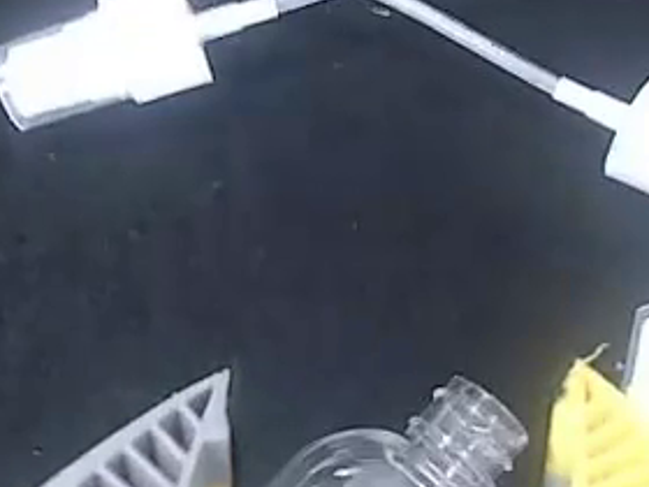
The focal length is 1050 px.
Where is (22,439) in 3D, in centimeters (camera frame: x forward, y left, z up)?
(21.8, 6.2, -4.0)

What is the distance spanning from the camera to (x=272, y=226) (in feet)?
0.750

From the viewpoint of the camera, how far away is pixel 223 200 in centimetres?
23.0

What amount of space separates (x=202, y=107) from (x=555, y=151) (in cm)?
7.9

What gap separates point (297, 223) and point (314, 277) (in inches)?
0.49

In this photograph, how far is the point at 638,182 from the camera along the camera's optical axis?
22.8 cm

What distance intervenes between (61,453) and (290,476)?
4.7cm

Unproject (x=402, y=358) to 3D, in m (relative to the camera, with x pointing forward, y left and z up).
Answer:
(0.221, -0.016, -0.024)

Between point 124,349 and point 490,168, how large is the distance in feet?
0.289

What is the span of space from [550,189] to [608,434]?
11.4cm

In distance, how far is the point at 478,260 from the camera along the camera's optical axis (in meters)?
0.225

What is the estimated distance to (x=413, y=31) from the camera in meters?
0.239

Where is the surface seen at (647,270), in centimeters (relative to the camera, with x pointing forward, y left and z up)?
(22.5, -7.0, -0.6)

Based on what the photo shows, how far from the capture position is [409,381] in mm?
220

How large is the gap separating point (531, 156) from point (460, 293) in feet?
0.114

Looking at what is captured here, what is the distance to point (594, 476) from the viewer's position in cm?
11.5

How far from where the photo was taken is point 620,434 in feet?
0.396

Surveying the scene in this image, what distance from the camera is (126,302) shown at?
225 mm
